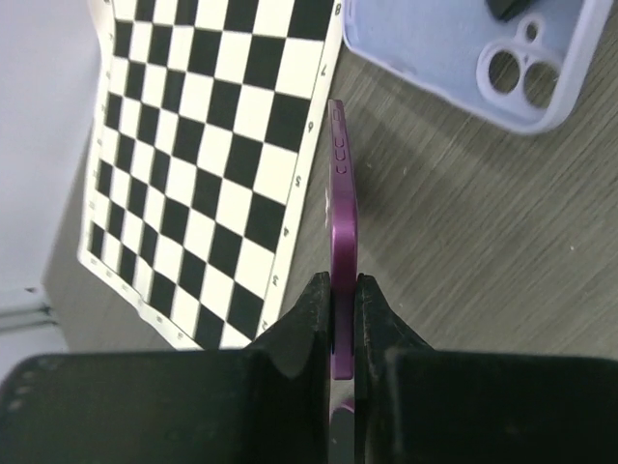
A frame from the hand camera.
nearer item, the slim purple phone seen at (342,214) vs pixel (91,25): the slim purple phone seen at (342,214)
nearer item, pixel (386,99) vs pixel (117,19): pixel (386,99)
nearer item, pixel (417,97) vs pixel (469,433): pixel (469,433)
